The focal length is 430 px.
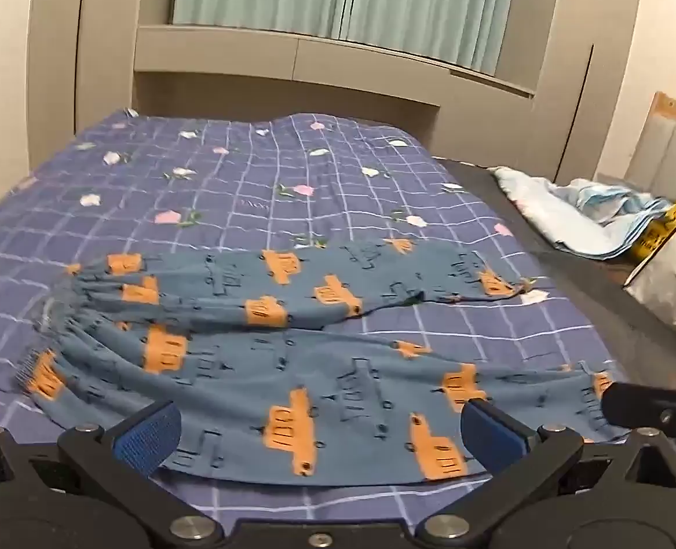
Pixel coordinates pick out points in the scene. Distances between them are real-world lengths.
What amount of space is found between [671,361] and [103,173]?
1170 millimetres

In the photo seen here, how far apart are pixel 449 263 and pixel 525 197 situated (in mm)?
677

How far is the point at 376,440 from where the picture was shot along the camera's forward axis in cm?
34.1

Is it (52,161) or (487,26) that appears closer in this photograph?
(52,161)

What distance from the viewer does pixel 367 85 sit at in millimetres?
1765

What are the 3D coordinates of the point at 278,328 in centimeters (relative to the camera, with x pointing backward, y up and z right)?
(-46.4, -5.8, -6.4)

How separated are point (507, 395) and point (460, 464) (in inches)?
4.28

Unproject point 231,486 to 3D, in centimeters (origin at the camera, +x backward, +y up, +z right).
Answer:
(-29.3, -16.0, -8.0)

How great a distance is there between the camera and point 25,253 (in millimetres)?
493

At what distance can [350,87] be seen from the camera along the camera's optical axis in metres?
1.76

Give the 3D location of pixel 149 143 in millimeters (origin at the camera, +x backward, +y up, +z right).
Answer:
(-985, 334, -470)

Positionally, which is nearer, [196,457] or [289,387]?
[196,457]

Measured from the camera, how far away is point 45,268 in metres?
0.47

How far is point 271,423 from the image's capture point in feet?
1.15

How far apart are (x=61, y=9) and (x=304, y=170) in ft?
4.93

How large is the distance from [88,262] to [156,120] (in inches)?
34.77

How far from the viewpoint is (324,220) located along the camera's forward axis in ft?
2.43

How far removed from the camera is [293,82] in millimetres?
1812

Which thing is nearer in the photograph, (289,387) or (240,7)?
(289,387)

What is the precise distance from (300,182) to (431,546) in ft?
2.90

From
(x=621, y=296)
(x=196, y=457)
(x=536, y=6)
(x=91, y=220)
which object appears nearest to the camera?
(x=196, y=457)

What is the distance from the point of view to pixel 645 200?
1064 millimetres

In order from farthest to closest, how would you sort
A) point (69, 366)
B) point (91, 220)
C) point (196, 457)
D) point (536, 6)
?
point (536, 6) → point (91, 220) → point (69, 366) → point (196, 457)
